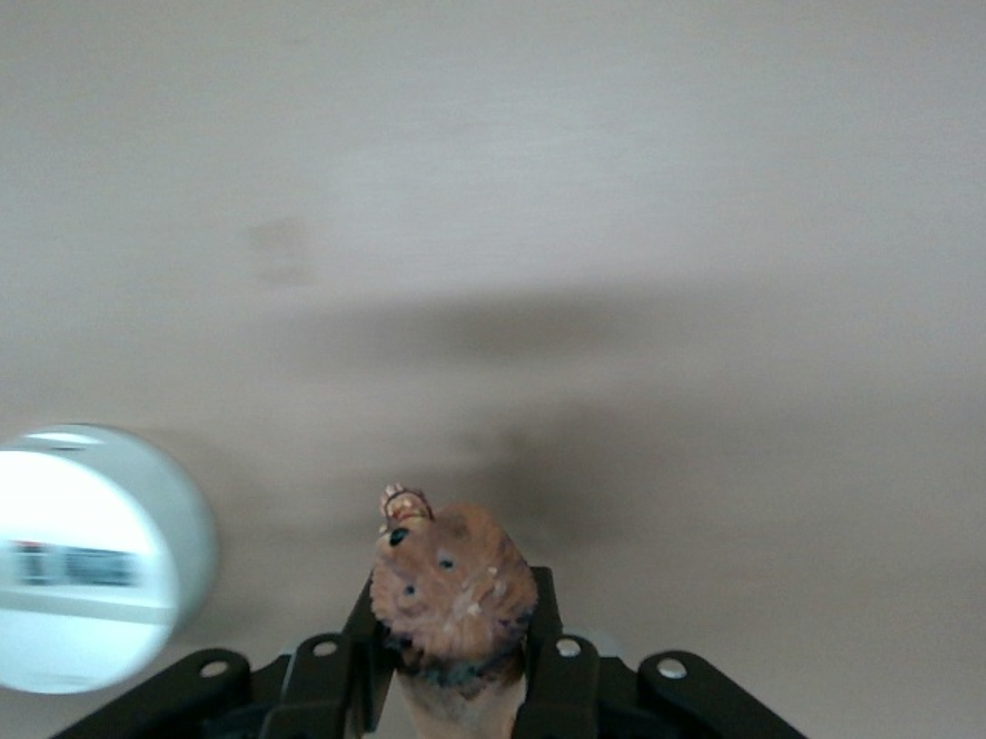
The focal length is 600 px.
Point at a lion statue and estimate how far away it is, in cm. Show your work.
Pixel: (453, 593)
Edges: (369, 606), (527, 627)
Size in pixels = sqrt((527 - 369)^2 + (627 - 606)^2) = 159 px
True size: about 3.4 cm
Distance from the camera = focal length * true size / size in pixels = 600 * 3.4 / 159 = 12.8 cm
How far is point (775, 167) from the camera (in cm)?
24.8
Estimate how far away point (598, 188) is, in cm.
25.2
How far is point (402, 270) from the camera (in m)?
0.263
